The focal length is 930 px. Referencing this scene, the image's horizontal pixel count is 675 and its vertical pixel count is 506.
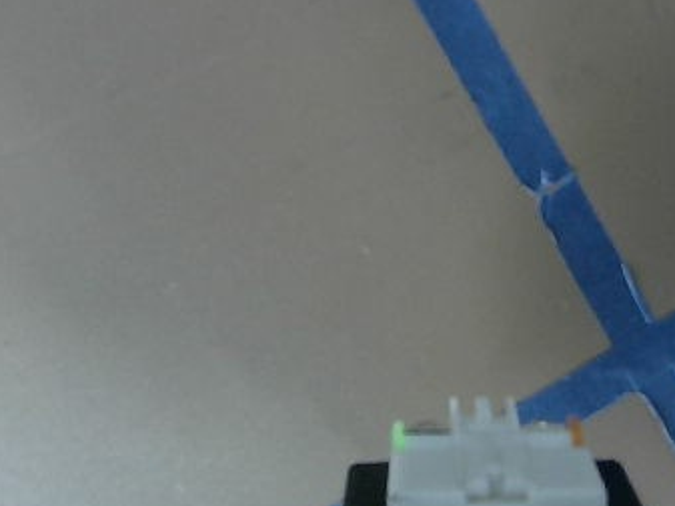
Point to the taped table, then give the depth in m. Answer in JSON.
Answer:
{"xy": [67, 105], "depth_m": 0.230}

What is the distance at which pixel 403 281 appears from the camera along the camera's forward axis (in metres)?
0.23

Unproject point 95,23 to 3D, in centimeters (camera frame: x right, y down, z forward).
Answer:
(-5.8, -5.5, 22.4)

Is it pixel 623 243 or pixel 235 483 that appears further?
pixel 235 483

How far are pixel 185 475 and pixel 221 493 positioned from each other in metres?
0.01

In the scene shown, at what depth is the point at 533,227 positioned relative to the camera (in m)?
0.23

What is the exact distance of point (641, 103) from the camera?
0.713 ft

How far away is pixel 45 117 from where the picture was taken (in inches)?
9.10

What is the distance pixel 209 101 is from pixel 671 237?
0.390ft

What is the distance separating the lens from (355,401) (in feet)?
0.79

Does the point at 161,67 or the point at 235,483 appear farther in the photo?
the point at 235,483

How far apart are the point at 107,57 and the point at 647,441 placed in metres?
0.17

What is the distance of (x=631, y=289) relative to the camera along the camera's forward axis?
0.750 feet

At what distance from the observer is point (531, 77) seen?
218 mm

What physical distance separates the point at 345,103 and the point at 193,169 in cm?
4.1

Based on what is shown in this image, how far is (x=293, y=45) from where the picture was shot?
0.22 metres

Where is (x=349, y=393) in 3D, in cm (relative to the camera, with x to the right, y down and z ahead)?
(0.3, 3.6, 24.2)
